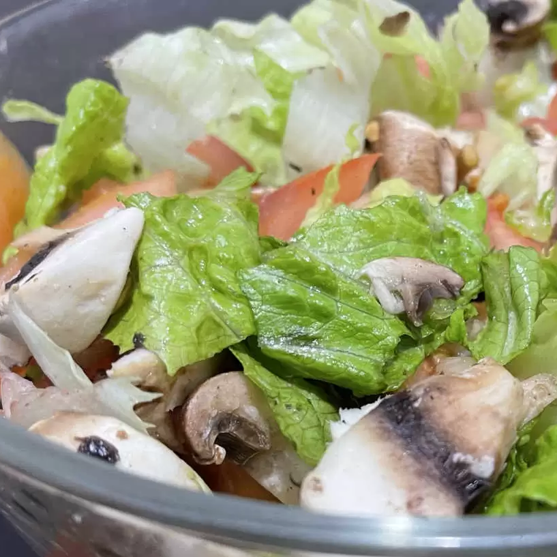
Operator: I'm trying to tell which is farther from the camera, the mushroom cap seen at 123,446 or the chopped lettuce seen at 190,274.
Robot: The chopped lettuce
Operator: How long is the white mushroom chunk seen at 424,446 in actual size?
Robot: ~0.044 m
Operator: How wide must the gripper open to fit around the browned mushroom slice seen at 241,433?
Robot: ~0.015 m
